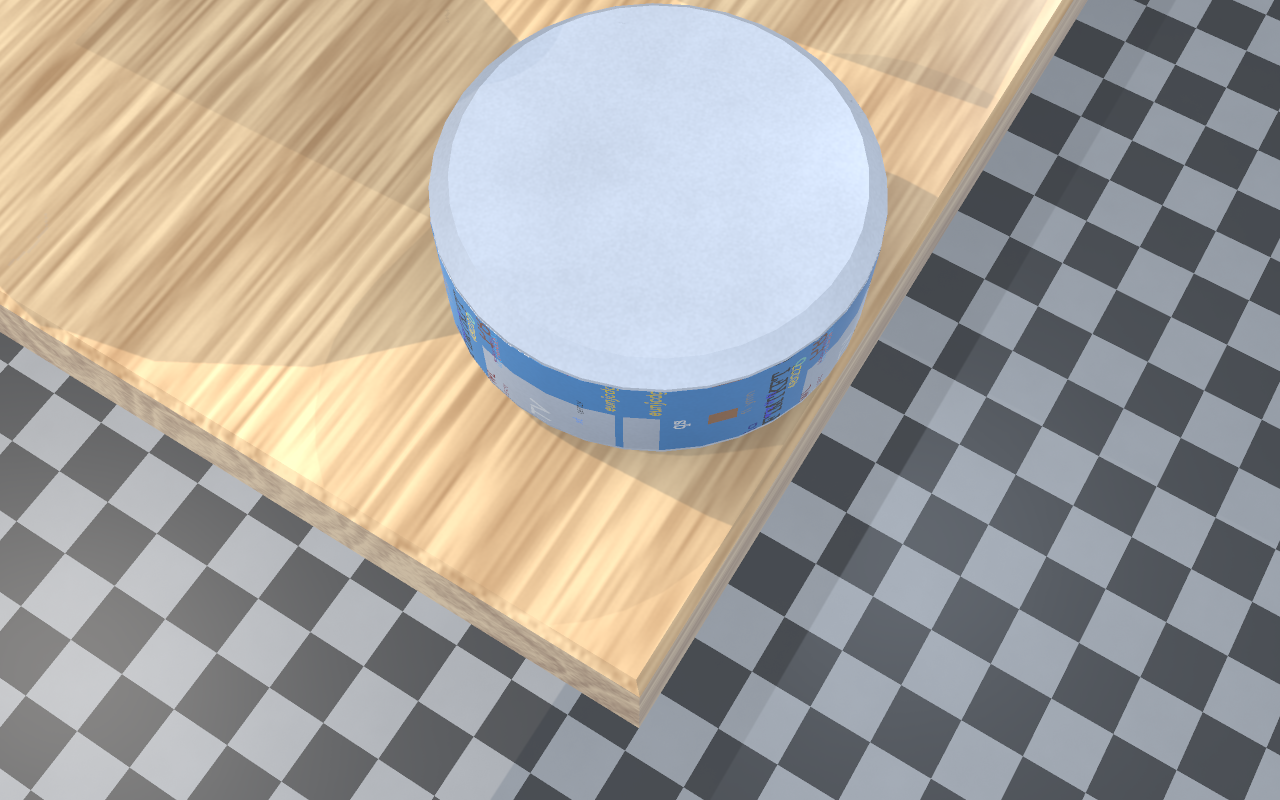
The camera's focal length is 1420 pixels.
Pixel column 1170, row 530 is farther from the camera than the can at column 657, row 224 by 30.0 in.
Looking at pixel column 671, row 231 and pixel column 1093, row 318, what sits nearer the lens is pixel column 671, row 231.
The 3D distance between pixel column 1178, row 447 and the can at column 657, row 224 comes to 34.8 in.
